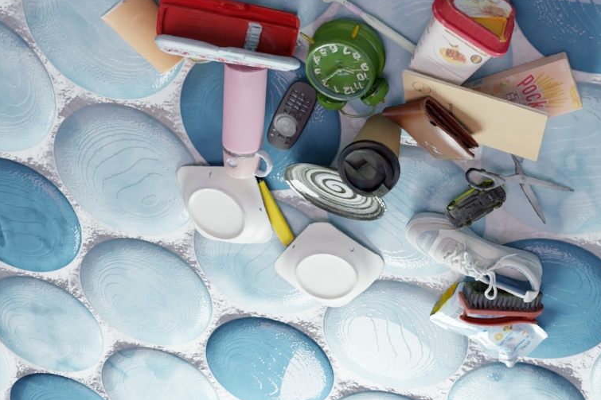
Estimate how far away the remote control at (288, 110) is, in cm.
116.0
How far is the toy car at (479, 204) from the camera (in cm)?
117.2
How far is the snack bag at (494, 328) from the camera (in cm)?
129.6
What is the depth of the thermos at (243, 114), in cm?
115.3
